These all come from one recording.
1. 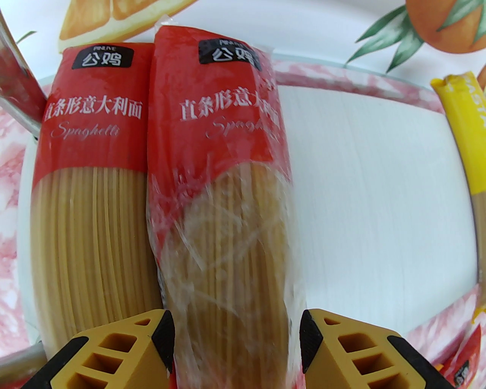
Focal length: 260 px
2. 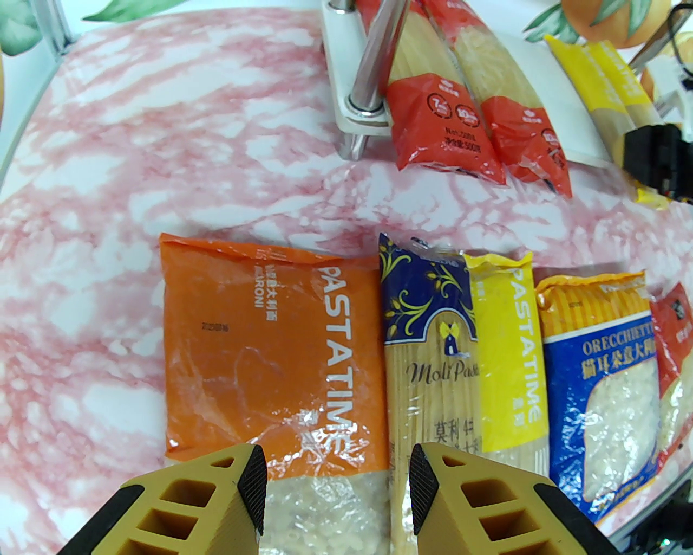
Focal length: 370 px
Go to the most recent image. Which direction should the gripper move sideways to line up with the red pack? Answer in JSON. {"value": "right"}
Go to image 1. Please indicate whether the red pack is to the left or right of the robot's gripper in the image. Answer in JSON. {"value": "left"}
